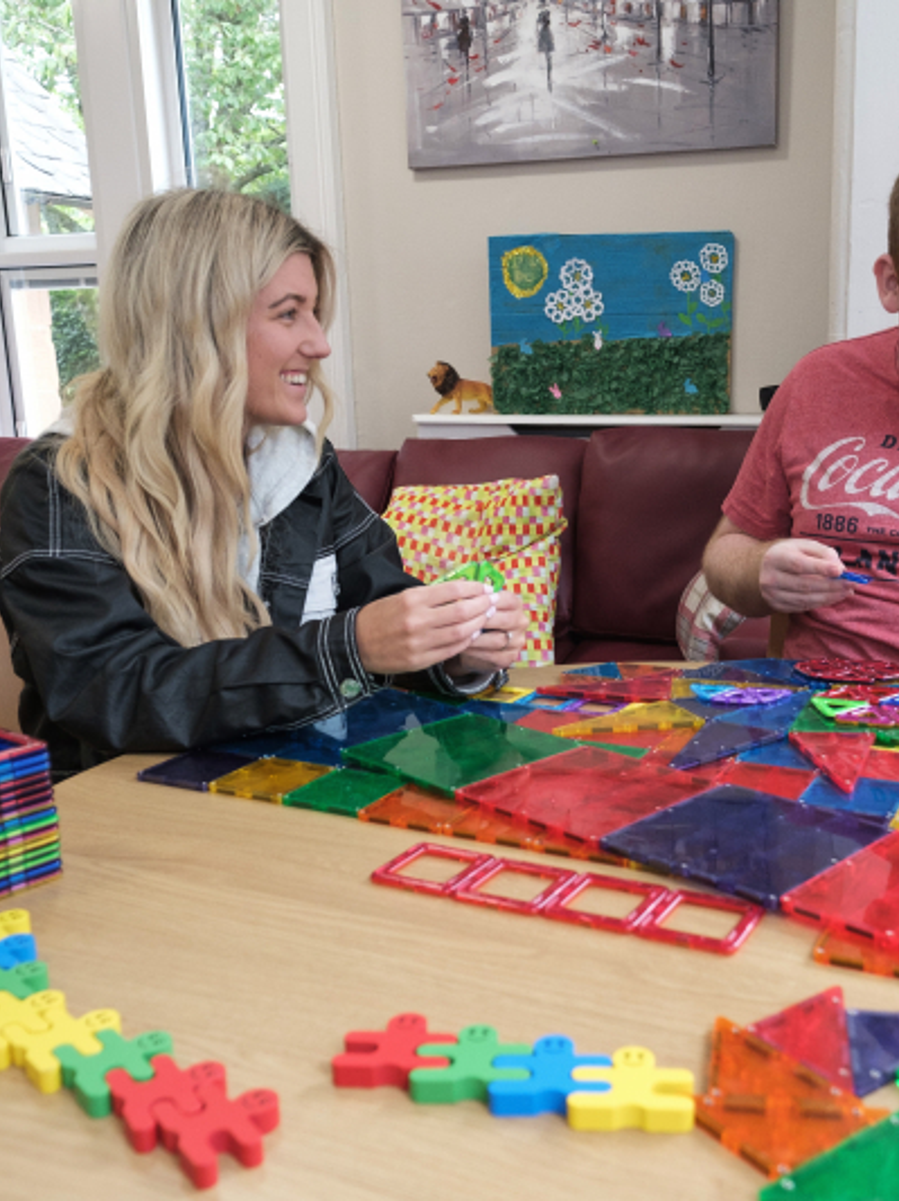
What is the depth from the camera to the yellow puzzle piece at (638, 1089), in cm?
56.1
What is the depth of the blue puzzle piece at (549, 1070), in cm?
57.3
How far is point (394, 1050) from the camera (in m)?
0.600
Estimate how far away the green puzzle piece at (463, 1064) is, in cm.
58.4
